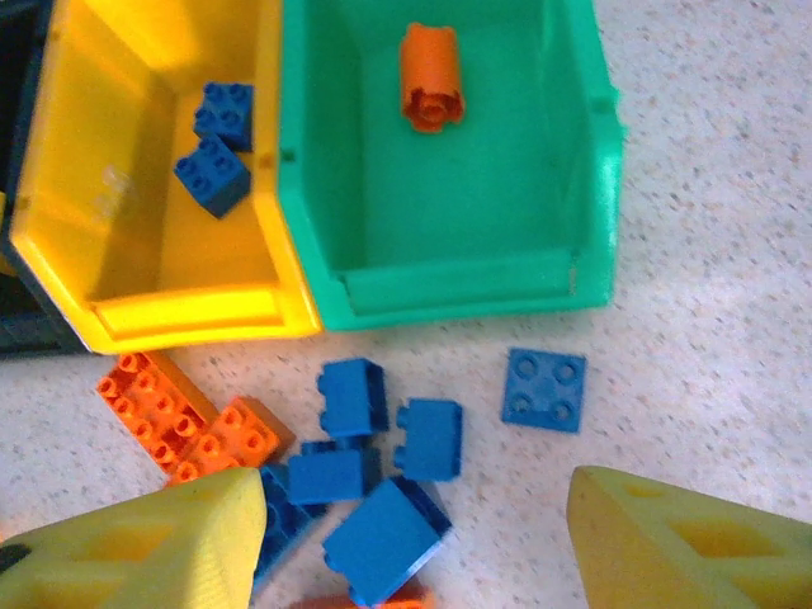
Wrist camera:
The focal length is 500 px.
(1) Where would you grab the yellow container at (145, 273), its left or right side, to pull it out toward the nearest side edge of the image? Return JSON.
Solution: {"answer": "left"}
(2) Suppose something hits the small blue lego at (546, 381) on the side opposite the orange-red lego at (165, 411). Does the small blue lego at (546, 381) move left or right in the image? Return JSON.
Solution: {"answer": "left"}
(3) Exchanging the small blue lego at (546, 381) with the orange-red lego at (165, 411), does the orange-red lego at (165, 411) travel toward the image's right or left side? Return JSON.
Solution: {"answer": "right"}
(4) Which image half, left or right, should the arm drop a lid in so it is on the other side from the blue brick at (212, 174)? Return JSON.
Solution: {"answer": "right"}
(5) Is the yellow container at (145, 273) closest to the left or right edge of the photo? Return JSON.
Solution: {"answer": "left"}
